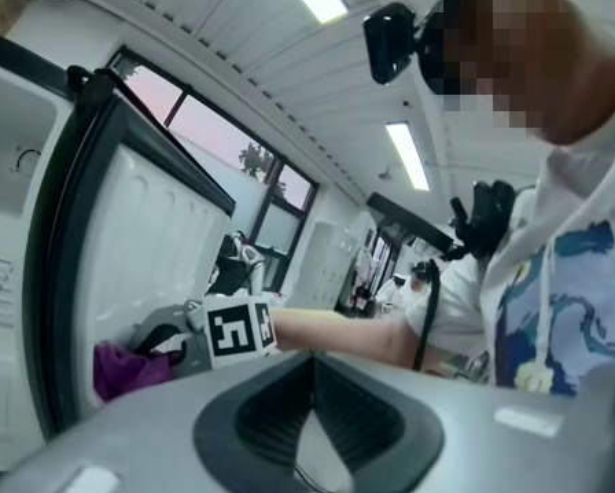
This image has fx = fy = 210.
**Question:** Which is nearer in depth, the spot at 268,103 or the cloth seen at 126,367?
**Answer:** the cloth seen at 126,367

**Question:** Give me the range from the camera to the spot at 332,197. Spell it out.
**Answer:** three hundred forty-two centimetres

**Question:** What's nearer the camera in this picture, the spot at 343,132 or the spot at 247,95?
**Answer:** the spot at 247,95

**Question:** Can you tell me whether the spot at 133,241 or the spot at 291,301 is closer to the camera?
**Answer:** the spot at 133,241

**Question:** Depth to the spot at 444,253, please. Spell it out.
**Answer:** twenty-eight centimetres

